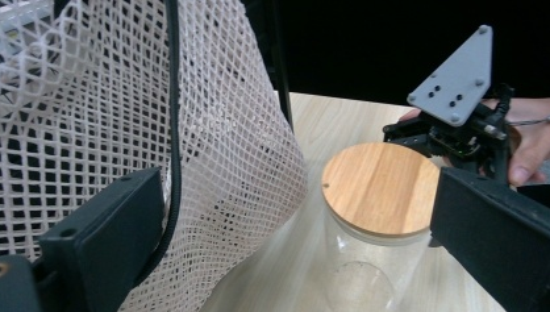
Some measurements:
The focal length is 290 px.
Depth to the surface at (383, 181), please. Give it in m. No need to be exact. The depth is 0.16 m.
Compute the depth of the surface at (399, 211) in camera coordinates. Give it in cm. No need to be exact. That's 15 cm.
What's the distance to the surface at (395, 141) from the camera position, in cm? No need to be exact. The surface at (395, 141) sits about 31 cm away.
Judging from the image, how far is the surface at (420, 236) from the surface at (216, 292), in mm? Straight line: 223 mm.
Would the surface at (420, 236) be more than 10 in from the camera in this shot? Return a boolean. False
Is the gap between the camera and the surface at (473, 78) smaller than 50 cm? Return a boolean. True
